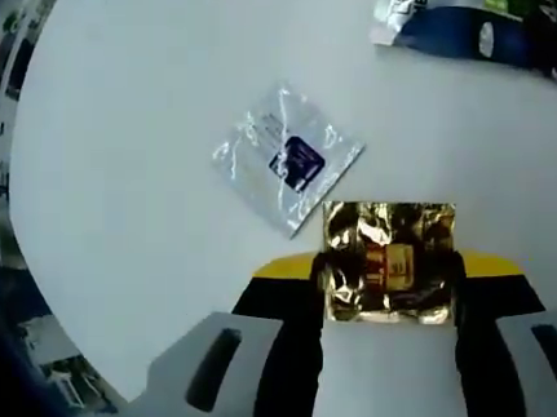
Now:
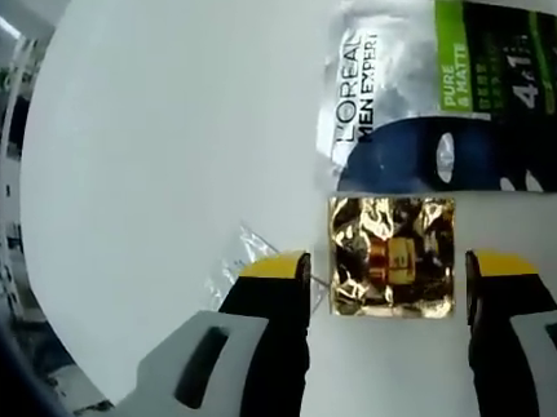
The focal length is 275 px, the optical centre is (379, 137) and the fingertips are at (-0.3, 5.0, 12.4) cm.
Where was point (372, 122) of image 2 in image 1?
[426, 3]
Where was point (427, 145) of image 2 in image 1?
[471, 27]
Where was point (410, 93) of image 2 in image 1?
out of view
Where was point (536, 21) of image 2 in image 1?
out of view
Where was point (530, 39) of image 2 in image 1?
out of view
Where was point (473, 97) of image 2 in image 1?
[508, 4]
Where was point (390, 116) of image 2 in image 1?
[441, 3]
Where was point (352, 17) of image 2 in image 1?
out of view
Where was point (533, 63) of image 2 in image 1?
out of view
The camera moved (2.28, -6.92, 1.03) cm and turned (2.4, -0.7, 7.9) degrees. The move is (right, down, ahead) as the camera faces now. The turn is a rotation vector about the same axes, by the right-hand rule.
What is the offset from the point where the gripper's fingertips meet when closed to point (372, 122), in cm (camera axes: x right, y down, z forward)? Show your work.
Match in image 1: (426, 3)
Lens distortion: too large to triangulate
Depth by eye ≈ 14.1 cm
Right of the camera = (x − centre x) × depth / focal length = (372 − 379) × 14.1 / 275 = -0.4 cm
Down from the camera = (y − centre y) × depth / focal length = (122 − 137) × 14.1 / 275 = -0.8 cm
From the fingertips = (right, down, depth) − fingertips = (-0.4, -0.8, 14.1) − (-0.3, 5.0, 12.4) = (-0.1, -5.8, 1.7) cm
If I closed now, would that point be between the fingertips? no
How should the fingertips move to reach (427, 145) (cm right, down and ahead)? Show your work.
Match in image 1: (471, 27)
Lens distortion: too large to triangulate
Depth by eye ≈ 13.6 cm
Right of the camera = (x − centre x) × depth / focal length = (427 − 379) × 13.6 / 275 = 2.4 cm
Down from the camera = (y − centre y) × depth / focal length = (145 − 137) × 13.6 / 275 = 0.4 cm
From the fingertips = (right, down, depth) − fingertips = (2.4, 0.4, 13.6) − (-0.3, 5.0, 12.4) = (2.7, -4.6, 1.2) cm
If I closed now, would that point be between the fingertips? no
